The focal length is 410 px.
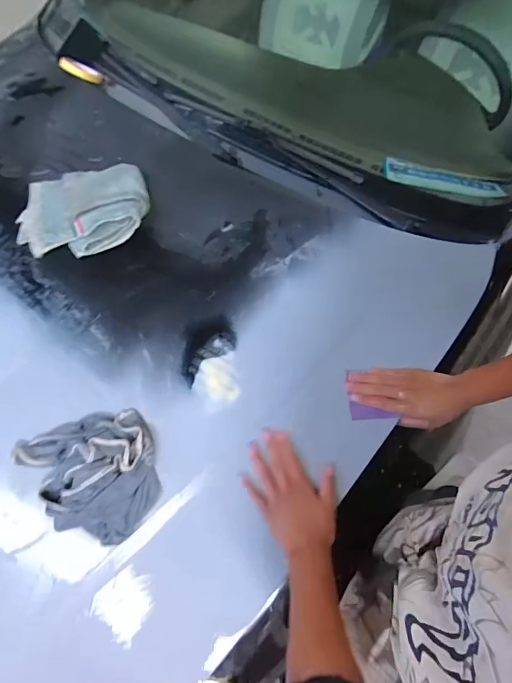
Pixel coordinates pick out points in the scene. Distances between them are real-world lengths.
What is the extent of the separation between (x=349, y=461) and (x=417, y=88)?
1091 mm

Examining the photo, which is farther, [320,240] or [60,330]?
[320,240]

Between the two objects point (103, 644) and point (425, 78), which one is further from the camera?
point (425, 78)

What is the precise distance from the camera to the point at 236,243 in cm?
74.5

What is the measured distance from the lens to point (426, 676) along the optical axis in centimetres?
28.0

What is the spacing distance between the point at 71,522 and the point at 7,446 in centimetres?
17.5

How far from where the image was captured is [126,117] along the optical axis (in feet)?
3.046

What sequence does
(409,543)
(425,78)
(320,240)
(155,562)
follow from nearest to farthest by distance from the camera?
(409,543) < (155,562) < (320,240) < (425,78)

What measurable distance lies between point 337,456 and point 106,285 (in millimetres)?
479

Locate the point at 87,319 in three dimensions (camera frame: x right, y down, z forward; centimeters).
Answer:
(-28.4, -3.7, 68.7)

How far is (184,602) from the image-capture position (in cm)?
59.2

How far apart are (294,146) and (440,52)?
2.560 feet

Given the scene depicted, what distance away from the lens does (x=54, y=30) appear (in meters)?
1.203

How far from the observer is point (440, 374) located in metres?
0.645

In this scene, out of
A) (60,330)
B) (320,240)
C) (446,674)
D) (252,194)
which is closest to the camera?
(446,674)

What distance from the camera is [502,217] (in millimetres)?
776

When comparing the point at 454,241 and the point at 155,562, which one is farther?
the point at 454,241

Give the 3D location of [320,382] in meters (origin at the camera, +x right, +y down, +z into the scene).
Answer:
(0.107, 0.068, 0.675)

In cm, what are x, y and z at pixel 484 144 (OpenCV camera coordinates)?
(77.1, -66.3, 137.0)

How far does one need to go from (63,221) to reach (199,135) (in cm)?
38.8

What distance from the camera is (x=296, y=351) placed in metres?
0.693

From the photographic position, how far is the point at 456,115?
1.237 m

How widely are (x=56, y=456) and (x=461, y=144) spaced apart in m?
1.427
